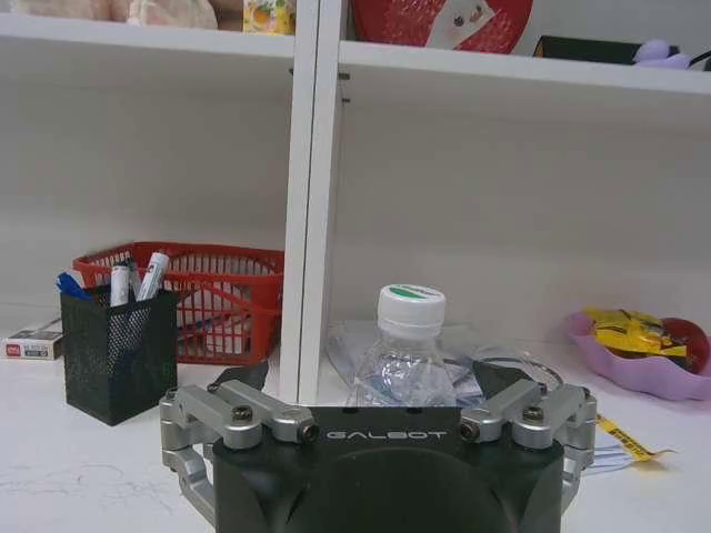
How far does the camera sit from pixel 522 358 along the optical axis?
575 millimetres

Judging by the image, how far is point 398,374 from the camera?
21.1cm

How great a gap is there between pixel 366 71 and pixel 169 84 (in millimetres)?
277

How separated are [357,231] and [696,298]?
0.534m

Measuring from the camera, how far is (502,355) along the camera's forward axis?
0.553 metres

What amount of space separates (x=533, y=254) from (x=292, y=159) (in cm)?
42.4

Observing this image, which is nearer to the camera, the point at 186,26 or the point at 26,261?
the point at 186,26

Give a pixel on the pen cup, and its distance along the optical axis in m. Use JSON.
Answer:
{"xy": [118, 351], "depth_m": 0.379}

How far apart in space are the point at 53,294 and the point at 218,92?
40.6cm

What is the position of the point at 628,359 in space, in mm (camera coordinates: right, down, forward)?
(333, 106, 515)

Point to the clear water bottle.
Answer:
(406, 353)

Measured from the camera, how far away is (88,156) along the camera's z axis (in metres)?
0.623

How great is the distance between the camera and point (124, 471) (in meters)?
0.328

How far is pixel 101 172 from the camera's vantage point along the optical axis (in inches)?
24.72

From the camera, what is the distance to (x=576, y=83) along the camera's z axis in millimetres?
383

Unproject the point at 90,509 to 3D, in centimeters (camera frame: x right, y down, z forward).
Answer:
(-17.4, 16.1, 29.0)

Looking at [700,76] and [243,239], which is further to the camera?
[243,239]

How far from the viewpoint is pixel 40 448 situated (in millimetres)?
347
